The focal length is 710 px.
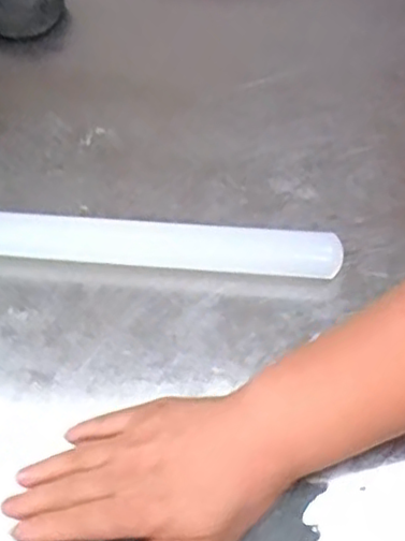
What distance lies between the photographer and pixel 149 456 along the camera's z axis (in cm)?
39.6

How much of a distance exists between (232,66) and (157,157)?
10.1 cm

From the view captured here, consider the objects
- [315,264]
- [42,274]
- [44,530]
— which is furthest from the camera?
[42,274]

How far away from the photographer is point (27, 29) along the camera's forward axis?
1.946 feet

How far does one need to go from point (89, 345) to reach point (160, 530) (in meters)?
0.141

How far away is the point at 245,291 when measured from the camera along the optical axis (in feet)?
1.566

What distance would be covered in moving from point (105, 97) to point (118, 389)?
9.57 inches

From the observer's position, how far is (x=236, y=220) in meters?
0.507

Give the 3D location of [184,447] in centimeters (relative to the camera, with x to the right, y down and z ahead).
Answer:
(-1.0, 9.6, 38.8)

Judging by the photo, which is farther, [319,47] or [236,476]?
[319,47]

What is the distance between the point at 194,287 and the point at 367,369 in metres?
0.165

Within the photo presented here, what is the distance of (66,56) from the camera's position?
0.596 metres

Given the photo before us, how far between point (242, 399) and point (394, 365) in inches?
3.39

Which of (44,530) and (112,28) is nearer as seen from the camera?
(44,530)

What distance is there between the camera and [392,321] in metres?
0.348

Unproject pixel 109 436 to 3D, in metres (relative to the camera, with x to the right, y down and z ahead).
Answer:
(-0.054, 0.097, 0.420)

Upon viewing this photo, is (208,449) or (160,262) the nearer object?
(208,449)

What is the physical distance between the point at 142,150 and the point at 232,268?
12.9 cm

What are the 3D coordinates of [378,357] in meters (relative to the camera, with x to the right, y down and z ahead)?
(0.088, 0.044, 0.347)

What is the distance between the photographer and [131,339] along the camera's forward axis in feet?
1.557

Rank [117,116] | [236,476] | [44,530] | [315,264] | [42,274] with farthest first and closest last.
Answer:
[117,116], [42,274], [315,264], [44,530], [236,476]

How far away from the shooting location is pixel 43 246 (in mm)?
507

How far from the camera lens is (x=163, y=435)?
0.399 meters
